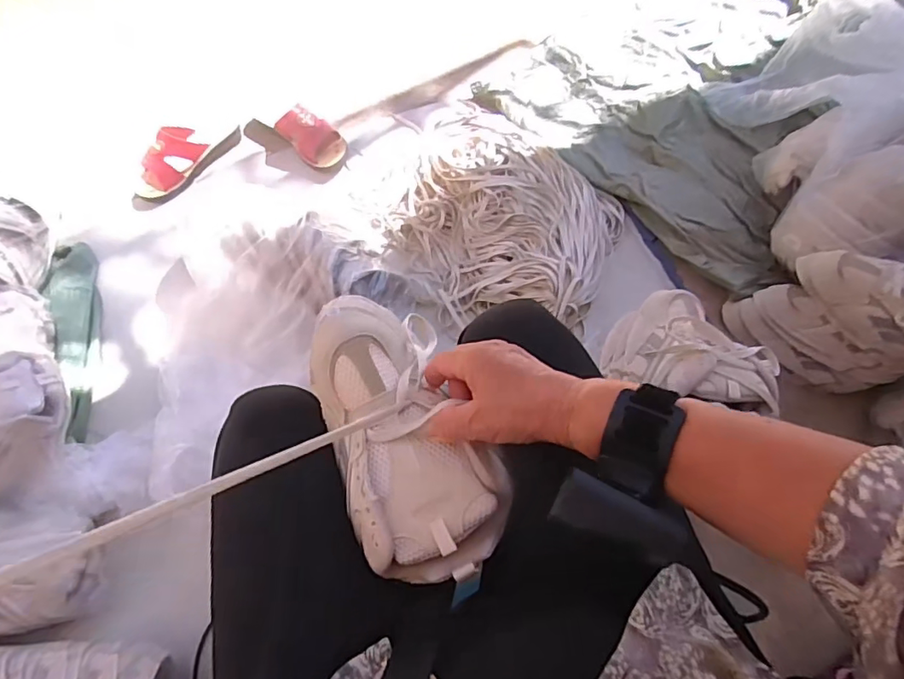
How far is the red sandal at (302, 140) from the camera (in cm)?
103.0
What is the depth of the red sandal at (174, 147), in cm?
101.5
